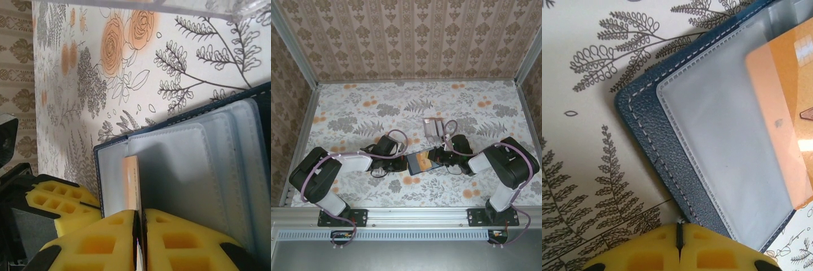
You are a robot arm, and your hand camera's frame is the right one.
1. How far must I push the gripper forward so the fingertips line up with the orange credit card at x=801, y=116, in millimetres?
About 33 mm
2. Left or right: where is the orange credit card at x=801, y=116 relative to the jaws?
Right
